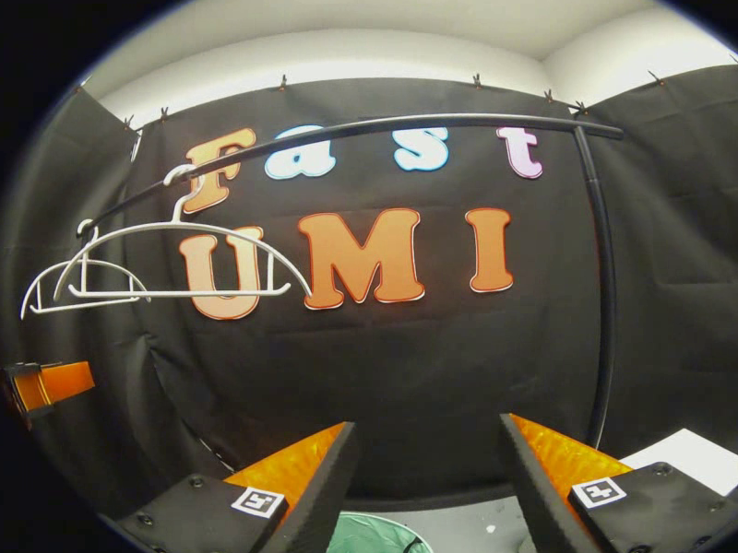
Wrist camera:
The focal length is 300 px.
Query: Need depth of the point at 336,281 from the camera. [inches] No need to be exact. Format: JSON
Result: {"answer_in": 35}
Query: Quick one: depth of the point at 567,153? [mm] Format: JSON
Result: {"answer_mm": 943}
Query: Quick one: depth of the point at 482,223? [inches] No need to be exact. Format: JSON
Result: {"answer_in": 36}
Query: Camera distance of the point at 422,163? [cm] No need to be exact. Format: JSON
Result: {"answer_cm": 93}
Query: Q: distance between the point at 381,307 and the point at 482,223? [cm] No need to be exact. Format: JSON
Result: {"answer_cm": 45}
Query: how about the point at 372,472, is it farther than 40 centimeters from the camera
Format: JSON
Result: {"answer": true}
